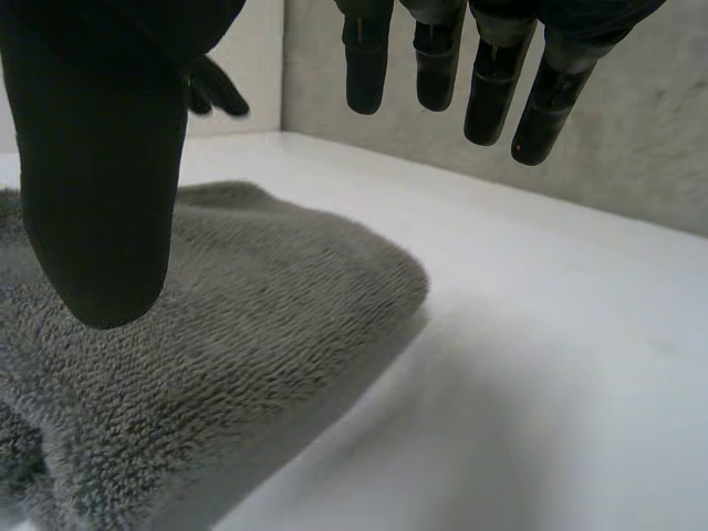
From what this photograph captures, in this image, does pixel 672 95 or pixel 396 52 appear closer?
pixel 672 95

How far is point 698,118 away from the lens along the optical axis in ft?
1.66

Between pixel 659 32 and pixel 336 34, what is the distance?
51.2 cm

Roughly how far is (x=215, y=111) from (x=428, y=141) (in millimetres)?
401

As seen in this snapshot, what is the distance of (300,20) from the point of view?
2.786 feet

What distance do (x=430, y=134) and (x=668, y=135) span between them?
333 mm

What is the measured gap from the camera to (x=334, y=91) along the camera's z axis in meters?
0.84

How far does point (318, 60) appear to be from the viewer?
2.779ft

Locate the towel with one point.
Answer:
(222, 333)

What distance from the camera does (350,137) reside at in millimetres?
844

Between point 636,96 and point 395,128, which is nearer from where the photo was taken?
point 636,96

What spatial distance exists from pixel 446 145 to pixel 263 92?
403 millimetres

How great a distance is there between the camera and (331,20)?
2.632 ft

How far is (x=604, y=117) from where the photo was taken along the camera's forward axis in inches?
22.22

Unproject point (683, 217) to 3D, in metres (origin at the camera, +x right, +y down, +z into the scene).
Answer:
(0.416, -0.056, 0.539)

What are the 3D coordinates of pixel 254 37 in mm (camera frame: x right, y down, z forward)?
(-182, -430, 827)

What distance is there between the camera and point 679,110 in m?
0.51
